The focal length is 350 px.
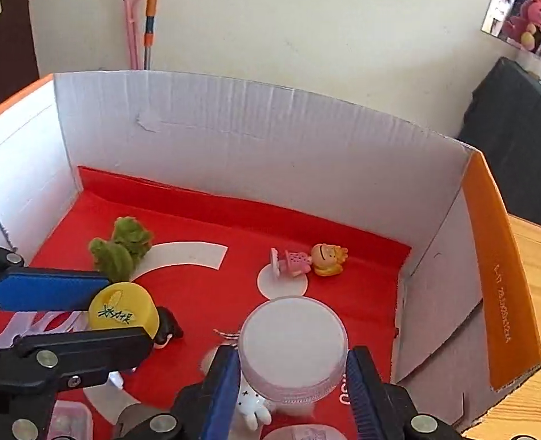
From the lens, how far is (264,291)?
0.216 m

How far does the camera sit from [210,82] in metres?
0.191

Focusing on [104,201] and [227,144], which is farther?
[104,201]

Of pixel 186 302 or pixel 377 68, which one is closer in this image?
pixel 186 302

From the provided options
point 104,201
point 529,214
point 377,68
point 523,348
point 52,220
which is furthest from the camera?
point 377,68

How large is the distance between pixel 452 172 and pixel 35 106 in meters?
0.261

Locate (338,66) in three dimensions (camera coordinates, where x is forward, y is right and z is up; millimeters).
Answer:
(1094, 218, 520)

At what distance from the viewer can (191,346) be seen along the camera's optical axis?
0.185 metres

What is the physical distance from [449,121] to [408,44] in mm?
319

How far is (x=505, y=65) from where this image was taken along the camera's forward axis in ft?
2.724

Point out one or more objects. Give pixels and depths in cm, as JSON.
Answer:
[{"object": "white jar", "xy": [292, 354], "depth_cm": 10.8}]

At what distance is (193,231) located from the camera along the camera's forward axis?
0.245 metres

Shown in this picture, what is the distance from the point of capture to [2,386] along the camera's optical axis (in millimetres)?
62

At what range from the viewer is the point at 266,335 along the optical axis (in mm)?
113

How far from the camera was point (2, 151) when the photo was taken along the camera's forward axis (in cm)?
17.0

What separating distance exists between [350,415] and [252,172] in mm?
154

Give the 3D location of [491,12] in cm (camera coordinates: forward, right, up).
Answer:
(80.3, 66.3, 68.1)

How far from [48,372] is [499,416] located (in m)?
0.242
